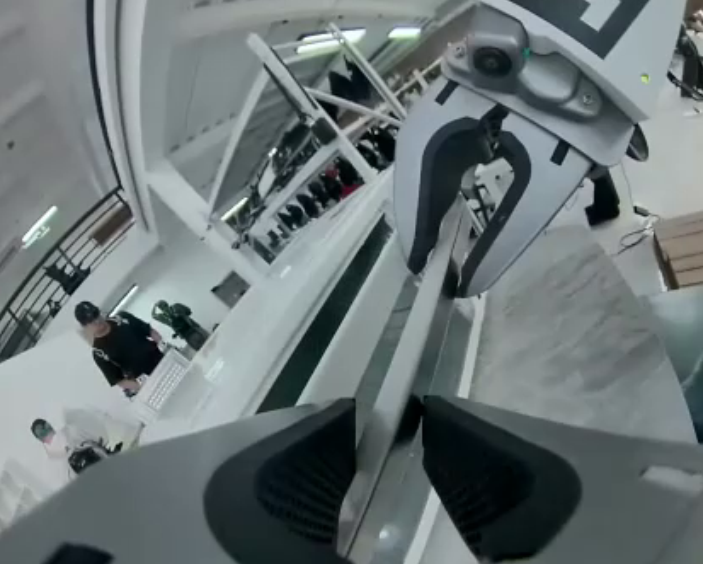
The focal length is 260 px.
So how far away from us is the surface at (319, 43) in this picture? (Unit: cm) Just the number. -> 104.3
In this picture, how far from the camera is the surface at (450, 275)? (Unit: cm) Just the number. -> 13.3
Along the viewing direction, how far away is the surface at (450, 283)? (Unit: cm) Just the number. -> 13.1
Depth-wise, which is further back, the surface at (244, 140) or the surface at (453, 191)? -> surface at (244, 140)
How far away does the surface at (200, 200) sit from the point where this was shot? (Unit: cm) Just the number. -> 251.7
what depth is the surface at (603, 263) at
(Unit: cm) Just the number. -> 24.8
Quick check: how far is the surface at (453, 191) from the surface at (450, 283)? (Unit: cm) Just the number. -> 6.3
